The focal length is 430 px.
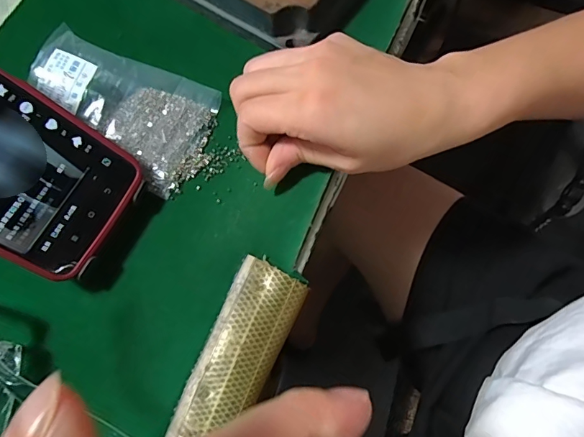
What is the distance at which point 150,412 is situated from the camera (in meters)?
0.226

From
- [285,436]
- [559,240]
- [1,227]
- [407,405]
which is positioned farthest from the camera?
[559,240]

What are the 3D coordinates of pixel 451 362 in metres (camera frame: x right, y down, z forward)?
(0.143, 0.130, 0.385)

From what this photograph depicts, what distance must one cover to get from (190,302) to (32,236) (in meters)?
0.090

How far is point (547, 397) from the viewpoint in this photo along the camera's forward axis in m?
0.199

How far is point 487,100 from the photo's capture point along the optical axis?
0.234 m

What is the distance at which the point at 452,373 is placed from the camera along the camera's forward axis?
37.7 centimetres

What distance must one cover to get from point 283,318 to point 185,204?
0.093 meters

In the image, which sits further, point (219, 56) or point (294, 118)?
point (219, 56)

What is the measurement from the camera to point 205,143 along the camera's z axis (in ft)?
0.923

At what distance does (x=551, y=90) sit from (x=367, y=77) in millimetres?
106

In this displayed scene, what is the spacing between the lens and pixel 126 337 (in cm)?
24.3

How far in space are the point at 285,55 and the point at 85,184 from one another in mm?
133

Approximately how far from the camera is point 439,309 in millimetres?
428

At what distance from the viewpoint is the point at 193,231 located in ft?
0.862

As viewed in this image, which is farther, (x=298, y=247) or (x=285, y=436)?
(x=298, y=247)

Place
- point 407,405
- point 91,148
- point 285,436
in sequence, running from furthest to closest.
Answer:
1. point 407,405
2. point 91,148
3. point 285,436

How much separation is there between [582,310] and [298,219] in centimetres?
15.4

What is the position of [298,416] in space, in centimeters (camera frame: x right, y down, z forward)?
(0.2, 4.8, 10.4)

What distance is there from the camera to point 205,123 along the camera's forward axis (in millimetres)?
284

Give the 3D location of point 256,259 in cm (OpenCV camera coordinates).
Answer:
(-2.1, 2.4, 25.2)

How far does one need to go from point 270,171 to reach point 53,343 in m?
0.158
